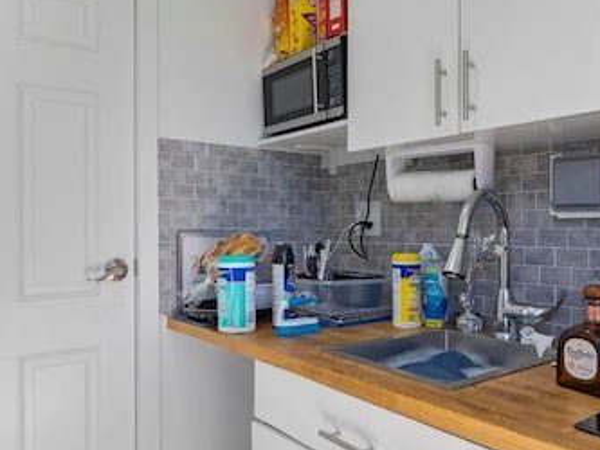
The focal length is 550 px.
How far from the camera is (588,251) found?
1359 millimetres

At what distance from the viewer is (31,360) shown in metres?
1.57

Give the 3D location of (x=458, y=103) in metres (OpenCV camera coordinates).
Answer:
(0.36, -0.28, 1.26)

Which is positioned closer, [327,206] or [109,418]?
[109,418]

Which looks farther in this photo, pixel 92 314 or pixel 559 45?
pixel 92 314

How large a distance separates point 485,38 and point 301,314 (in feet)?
2.89

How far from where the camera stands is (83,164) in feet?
5.42

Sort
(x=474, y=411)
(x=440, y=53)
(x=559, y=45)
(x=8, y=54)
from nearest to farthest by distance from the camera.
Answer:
(x=474, y=411) < (x=559, y=45) < (x=440, y=53) < (x=8, y=54)

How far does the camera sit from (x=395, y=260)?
1.59m

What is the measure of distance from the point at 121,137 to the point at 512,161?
1166 millimetres

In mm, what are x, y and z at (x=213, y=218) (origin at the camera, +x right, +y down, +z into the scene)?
(-295, -21, 1883)

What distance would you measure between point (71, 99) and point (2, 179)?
303mm

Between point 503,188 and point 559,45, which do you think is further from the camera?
point 503,188

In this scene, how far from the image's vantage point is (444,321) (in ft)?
5.21

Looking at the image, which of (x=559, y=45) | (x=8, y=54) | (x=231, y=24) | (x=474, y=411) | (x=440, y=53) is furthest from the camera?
(x=231, y=24)

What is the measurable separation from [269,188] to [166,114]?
1.50 feet

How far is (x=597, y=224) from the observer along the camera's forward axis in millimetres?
1345

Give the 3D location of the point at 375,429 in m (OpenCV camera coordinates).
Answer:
(0.15, 0.39, 1.06)

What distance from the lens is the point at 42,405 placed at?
1588 mm

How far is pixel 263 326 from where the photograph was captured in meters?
1.62

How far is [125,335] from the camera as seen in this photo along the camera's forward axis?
1722mm

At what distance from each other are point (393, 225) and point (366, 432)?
0.95m

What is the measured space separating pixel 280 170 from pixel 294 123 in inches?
11.9
